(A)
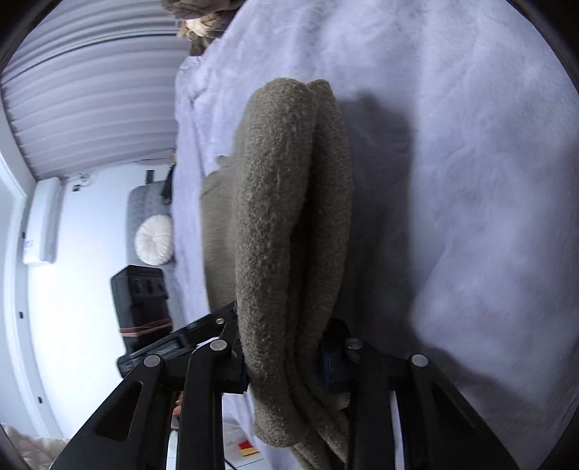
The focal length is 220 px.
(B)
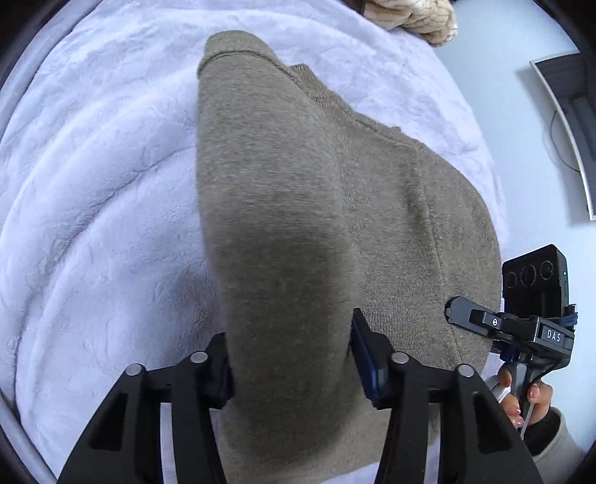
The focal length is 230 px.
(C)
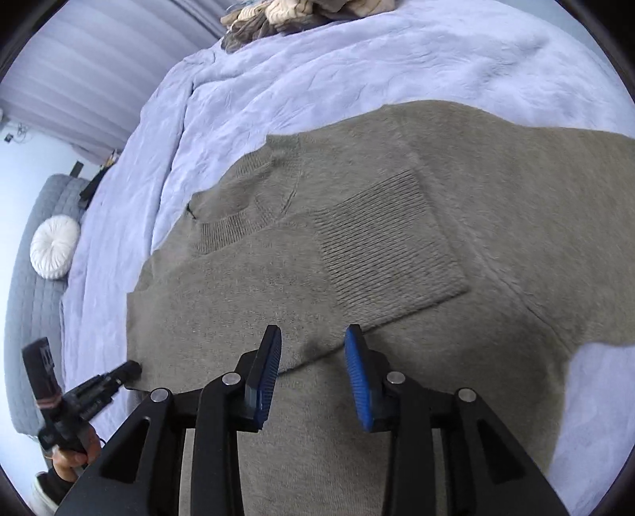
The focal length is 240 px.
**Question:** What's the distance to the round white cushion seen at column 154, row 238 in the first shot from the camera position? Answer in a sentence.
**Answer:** The round white cushion seen at column 154, row 238 in the first shot is at a depth of 1360 millimetres.

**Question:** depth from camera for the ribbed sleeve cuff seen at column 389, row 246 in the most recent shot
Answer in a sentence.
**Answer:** From the lens, the ribbed sleeve cuff seen at column 389, row 246 in the most recent shot is about 135 millimetres away.

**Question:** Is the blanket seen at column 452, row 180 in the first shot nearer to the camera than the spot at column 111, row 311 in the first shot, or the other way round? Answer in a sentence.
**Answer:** In the comparison between the spot at column 111, row 311 in the first shot and the blanket seen at column 452, row 180 in the first shot, the closer to the camera is the blanket seen at column 452, row 180 in the first shot.

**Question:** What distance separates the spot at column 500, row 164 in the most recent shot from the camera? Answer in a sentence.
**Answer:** The spot at column 500, row 164 in the most recent shot lies at roughly 104 millimetres from the camera.

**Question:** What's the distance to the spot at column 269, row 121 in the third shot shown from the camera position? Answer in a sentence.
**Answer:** Looking through the camera, the spot at column 269, row 121 in the third shot shown is about 210 millimetres away.

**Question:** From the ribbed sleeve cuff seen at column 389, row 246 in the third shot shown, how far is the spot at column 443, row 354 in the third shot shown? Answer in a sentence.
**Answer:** Between the ribbed sleeve cuff seen at column 389, row 246 in the third shot shown and the spot at column 443, row 354 in the third shot shown, the distance is 68 millimetres.

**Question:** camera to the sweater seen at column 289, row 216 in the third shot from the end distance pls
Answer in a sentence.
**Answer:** Seen from the camera, the sweater seen at column 289, row 216 in the third shot from the end lies at a depth of 71 millimetres.

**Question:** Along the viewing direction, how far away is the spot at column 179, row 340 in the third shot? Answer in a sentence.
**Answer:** The estimated depth of the spot at column 179, row 340 in the third shot from the camera is 210 millimetres.

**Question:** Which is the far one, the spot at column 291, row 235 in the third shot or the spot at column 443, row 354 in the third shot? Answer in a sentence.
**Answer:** Of the spot at column 291, row 235 in the third shot and the spot at column 443, row 354 in the third shot, the one farther from the camera is the spot at column 291, row 235 in the third shot.

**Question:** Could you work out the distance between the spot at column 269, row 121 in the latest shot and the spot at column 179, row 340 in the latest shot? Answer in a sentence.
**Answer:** Measured in 3D, the distance from the spot at column 269, row 121 in the latest shot to the spot at column 179, row 340 in the latest shot is 236 millimetres.

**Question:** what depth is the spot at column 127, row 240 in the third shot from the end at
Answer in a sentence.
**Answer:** The depth at the spot at column 127, row 240 in the third shot from the end is 1466 millimetres.

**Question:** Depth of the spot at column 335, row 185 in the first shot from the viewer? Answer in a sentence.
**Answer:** Seen from the camera, the spot at column 335, row 185 in the first shot lies at a depth of 80 millimetres.

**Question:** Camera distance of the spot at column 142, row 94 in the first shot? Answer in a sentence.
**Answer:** The depth of the spot at column 142, row 94 in the first shot is 1107 millimetres.

